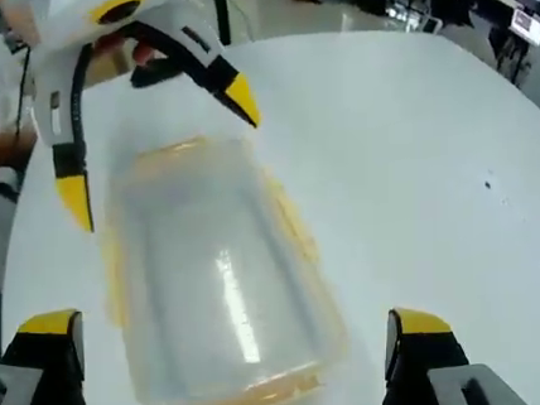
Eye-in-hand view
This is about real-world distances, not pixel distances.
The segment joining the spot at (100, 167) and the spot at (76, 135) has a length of 6.9 inches.
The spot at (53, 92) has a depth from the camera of 4.4 inches.
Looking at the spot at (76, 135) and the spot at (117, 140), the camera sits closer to the spot at (76, 135).
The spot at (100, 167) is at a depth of 11.0 inches.
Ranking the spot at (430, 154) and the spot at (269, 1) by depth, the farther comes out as the spot at (269, 1).
